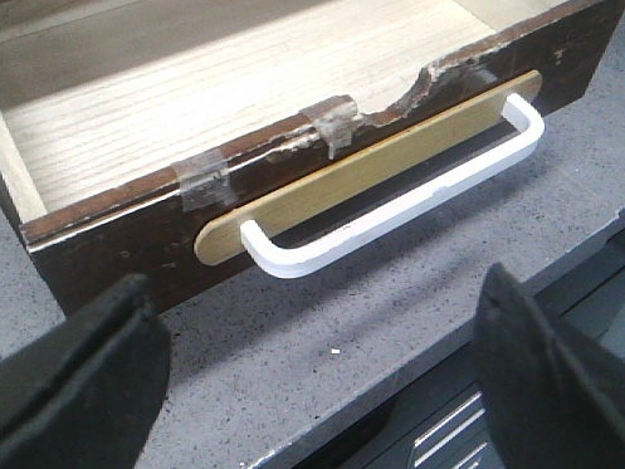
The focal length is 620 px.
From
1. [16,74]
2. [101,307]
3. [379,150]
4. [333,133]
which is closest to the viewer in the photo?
[101,307]

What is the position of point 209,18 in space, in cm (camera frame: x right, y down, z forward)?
(-6.9, -14.4, 40.4)

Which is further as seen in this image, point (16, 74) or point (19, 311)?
point (19, 311)

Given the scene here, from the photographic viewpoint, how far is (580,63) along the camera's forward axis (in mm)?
337

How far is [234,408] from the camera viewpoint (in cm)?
37.1

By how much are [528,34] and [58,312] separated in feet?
1.09

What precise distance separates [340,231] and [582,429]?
191 millimetres

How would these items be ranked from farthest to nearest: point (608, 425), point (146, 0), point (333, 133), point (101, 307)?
1. point (146, 0)
2. point (333, 133)
3. point (101, 307)
4. point (608, 425)

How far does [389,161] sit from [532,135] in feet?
0.24

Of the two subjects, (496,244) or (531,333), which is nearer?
(531,333)

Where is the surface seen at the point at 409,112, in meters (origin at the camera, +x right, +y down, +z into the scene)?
(0.045, -0.056, 0.280)

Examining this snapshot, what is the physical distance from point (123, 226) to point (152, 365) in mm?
132

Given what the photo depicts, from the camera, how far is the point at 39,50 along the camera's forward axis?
15.01 inches

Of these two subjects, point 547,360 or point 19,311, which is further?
point 19,311

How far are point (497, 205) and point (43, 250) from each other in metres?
0.34

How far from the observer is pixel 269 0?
1.366ft

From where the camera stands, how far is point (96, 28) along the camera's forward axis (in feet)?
1.30

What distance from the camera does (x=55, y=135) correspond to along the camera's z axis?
339 mm

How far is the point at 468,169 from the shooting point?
0.948 ft

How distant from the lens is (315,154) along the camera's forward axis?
26.0 centimetres

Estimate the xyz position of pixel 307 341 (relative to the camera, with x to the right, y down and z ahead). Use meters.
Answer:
(-0.003, 0.067, 0.396)

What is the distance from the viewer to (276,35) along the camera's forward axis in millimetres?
393

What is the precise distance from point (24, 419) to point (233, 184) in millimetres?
177
